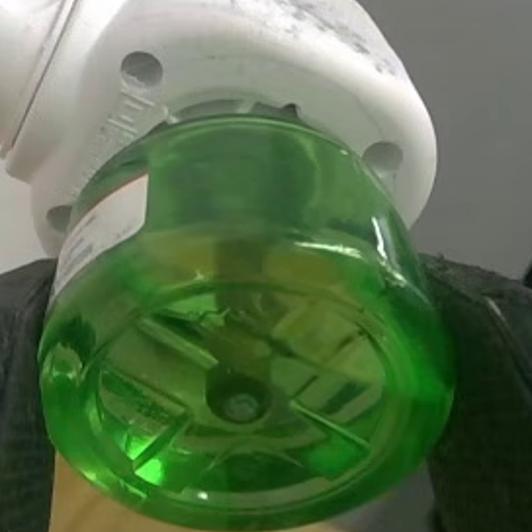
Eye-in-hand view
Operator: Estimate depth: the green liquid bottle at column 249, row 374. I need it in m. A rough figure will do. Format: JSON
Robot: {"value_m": 0.08}
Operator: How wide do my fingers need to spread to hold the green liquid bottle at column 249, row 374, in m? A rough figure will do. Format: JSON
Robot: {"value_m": 0.04}
